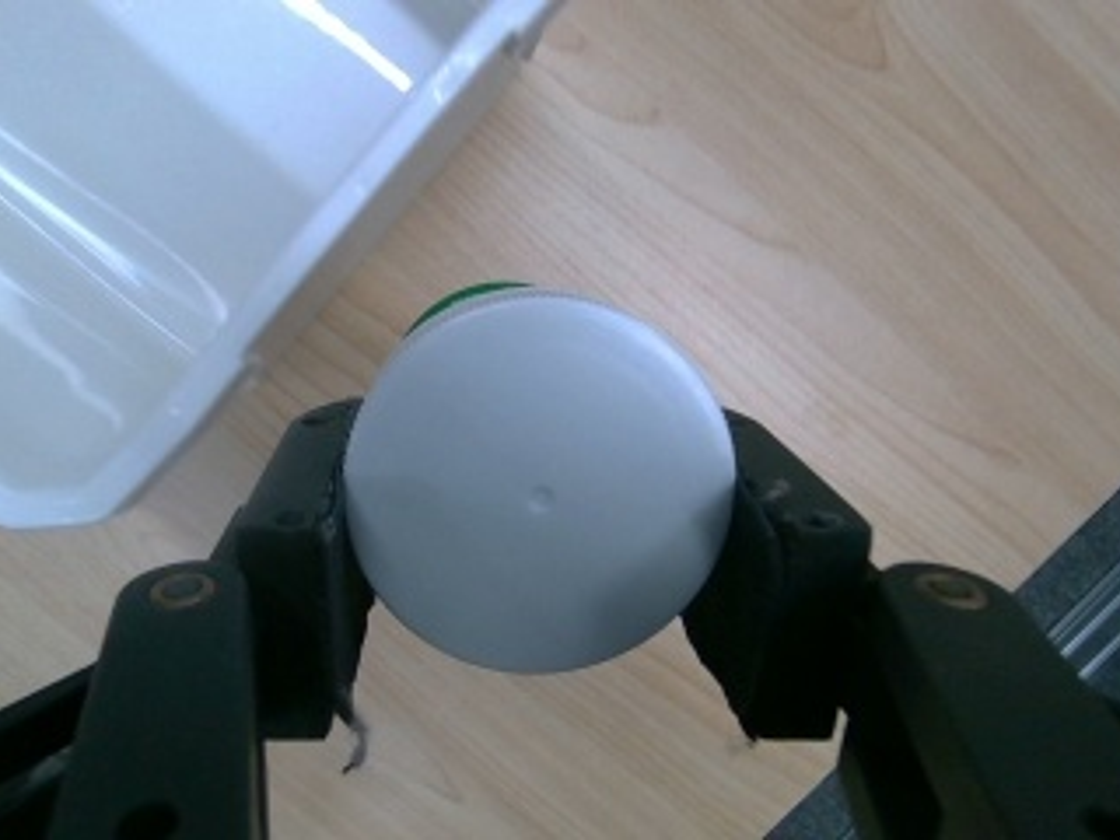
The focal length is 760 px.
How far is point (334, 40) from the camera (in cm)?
24.4
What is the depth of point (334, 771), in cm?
28.4
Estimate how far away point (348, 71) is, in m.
0.246
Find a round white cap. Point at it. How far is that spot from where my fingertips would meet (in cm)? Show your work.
Where the fingertips would meet: pixel (517, 463), depth ≈ 11.2 cm
Round white cap: pixel (544, 467), depth ≈ 8.2 cm
Ahead = object depth - fingertip depth = 8.2 - 11.2 = -3.0 cm
Right of the fingertips ≈ 0.1 cm
Down from the fingertips ≈ -0.1 cm
Straight-line distance = sqrt(ahead^2 + right^2 + down^2) = sqrt((-3.0)^2 + 0.1^2 + (-0.1)^2) = 3.0 cm
